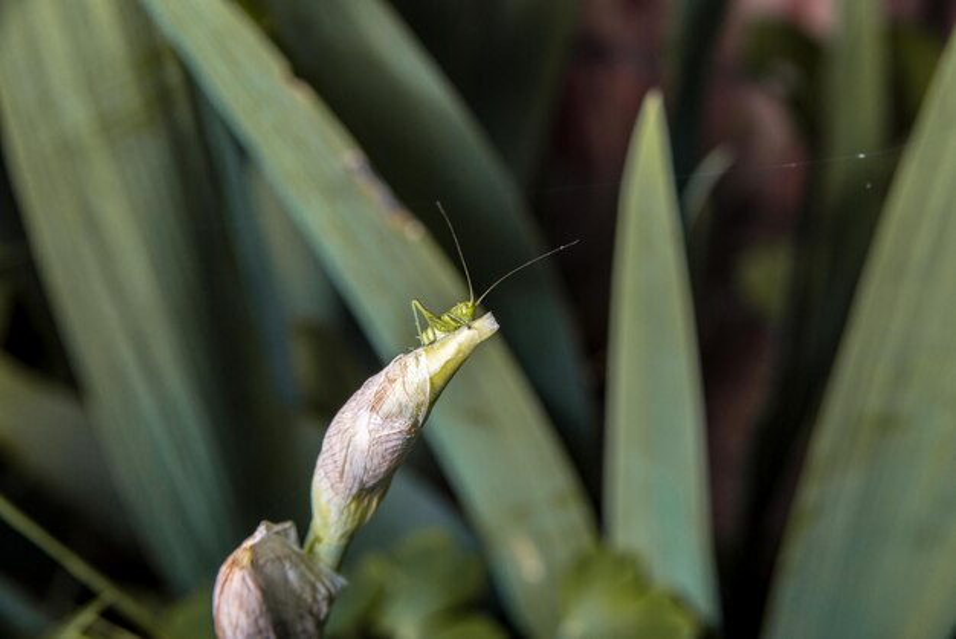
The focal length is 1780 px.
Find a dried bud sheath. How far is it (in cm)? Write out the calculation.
Pixel: (379, 436)
Endpoints: (306, 549), (486, 314)
Span in the image = √((486 - 306)² + (549 - 314)²) = 296 px
Real span ≈ 5.6 cm
Depth = focal length × real span / span in the image = 1780 × 5.6 / 296 = 33.7 cm
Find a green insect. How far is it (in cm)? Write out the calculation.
Pixel: (461, 308)
Endpoints: (419, 334), (579, 240)
Span in the image = √((579 - 419)² + (334 - 240)²) = 186 px
Real span ≈ 3.8 cm
Depth = focal length × real span / span in the image = 1780 × 3.8 / 186 = 36.4 cm
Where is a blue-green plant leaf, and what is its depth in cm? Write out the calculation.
Pixel: (655, 382)
Endpoints: (646, 98), (678, 593)
Span in the image = √((678 - 646)² + (593 - 98)²) = 496 px
Real span ≈ 15.0 cm
Depth = focal length × real span / span in the image = 1780 × 15.0 / 496 = 53.8 cm
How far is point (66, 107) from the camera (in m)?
0.50
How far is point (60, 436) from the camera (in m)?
0.67
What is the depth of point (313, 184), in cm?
46.3
